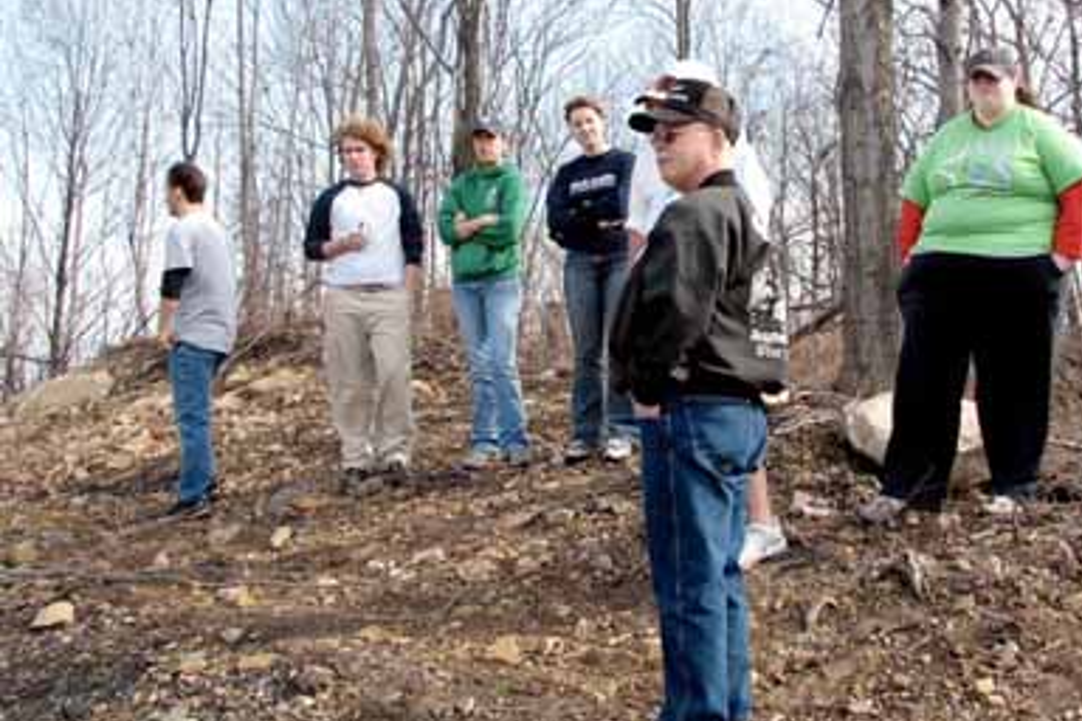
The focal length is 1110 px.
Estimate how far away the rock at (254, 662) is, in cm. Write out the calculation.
Edges: (235, 664), (276, 660)
Actual size ~ 12.5 cm
Apparent size = sqrt((276 - 235)**2 + (664 - 660)**2) = 41 px
Distance = focal length * actual size / apparent size = 1110 * 12.5 / 41 = 338.4 cm
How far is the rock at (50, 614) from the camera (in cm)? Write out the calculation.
Edges: (30, 622), (76, 616)
Actual size ~ 16.4 cm
Apparent size = sqrt((76 - 30)**2 + (622 - 616)**2) = 46 px
Distance = focal length * actual size / apparent size = 1110 * 16.4 / 46 = 395.7 cm
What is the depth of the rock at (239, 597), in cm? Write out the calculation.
Edges: (218, 596), (256, 596)
Actual size ~ 14.3 cm
Apparent size = 256 - 218 = 38 px
Distance = focal length * actual size / apparent size = 1110 * 14.3 / 38 = 417.7 cm
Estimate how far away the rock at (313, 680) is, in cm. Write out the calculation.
Edges: (295, 680), (335, 680)
Actual size ~ 11.6 cm
Apparent size = 335 - 295 = 40 px
Distance = focal length * actual size / apparent size = 1110 * 11.6 / 40 = 321.9 cm
